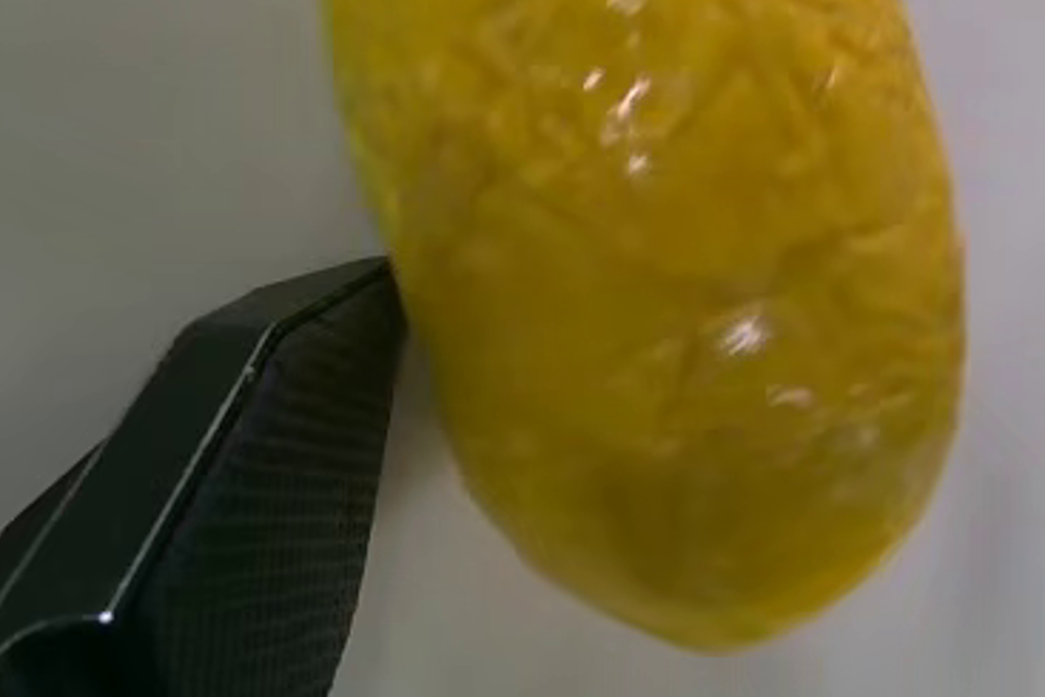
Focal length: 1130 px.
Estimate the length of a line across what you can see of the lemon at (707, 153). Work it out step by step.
Actual size ≈ 4.2 cm
Edges: (393, 262), (924, 79)
Size in the image = √((924 − 393)² + (262 − 79)²) = 562 px
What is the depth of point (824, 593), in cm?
8.6
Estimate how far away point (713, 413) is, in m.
0.075
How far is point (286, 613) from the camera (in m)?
0.071
